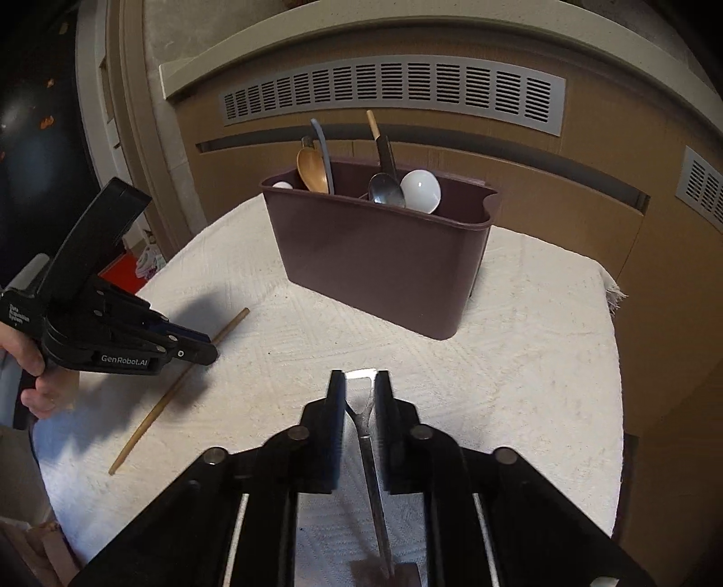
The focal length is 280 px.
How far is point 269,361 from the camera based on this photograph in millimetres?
211

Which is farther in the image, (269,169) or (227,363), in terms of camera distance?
(269,169)

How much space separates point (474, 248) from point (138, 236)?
2.153m

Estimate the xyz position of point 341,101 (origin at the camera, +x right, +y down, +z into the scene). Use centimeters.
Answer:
(-2.6, -30.0, 32.6)

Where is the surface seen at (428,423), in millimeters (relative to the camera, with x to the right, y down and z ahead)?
(45, 77, 168)

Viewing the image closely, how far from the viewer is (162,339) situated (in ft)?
0.505

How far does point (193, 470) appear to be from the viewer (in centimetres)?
5.6

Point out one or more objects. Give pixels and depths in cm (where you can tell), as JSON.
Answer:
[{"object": "white cloth", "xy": [520, 361], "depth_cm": 19.3}, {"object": "metal spoon", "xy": [387, 189], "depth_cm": 20.0}, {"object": "metal utensil", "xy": [373, 474]}, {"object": "wooden spoon", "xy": [312, 171], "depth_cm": 23.9}, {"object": "maroon utensil caddy", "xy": [383, 266], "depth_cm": 19.4}, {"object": "white spoon", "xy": [420, 189], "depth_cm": 20.0}]

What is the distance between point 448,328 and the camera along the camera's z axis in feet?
0.676

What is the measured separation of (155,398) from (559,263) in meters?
0.459

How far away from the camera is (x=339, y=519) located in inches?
4.97

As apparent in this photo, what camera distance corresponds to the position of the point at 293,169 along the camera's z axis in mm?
235

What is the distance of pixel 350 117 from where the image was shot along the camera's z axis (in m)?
0.339

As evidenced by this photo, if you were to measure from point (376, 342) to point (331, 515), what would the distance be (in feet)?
0.440

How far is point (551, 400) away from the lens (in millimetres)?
165

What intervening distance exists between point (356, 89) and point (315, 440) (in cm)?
41.3

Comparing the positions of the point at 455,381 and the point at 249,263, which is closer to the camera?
the point at 455,381

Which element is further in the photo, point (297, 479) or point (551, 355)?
point (551, 355)
